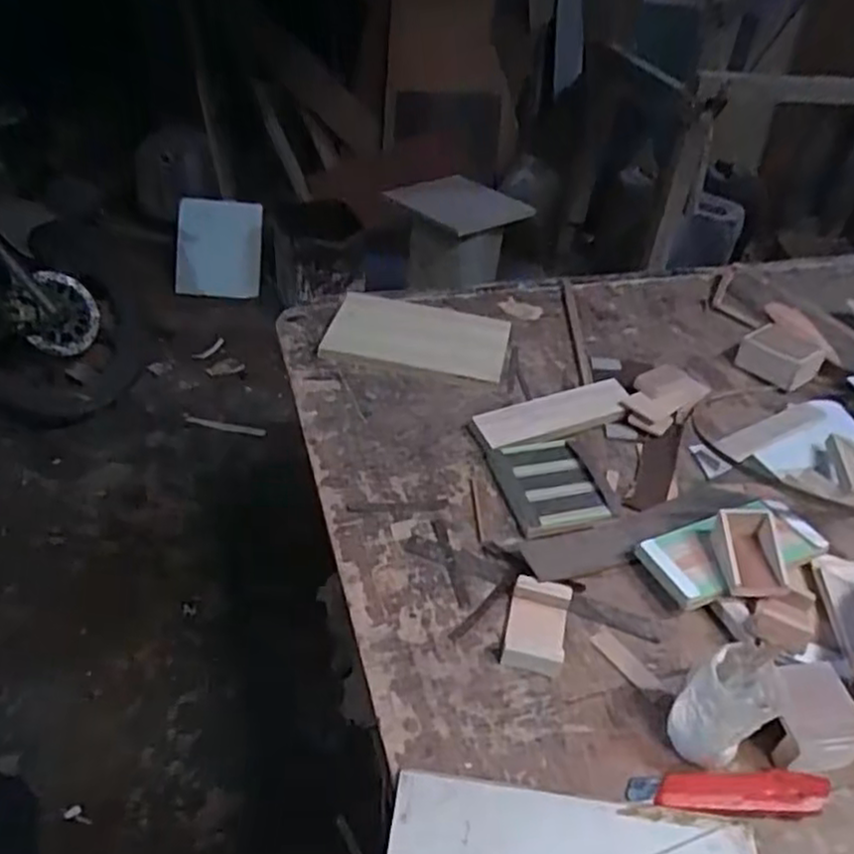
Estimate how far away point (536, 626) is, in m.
0.638
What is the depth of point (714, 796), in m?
0.542
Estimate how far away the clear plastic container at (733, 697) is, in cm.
55.8
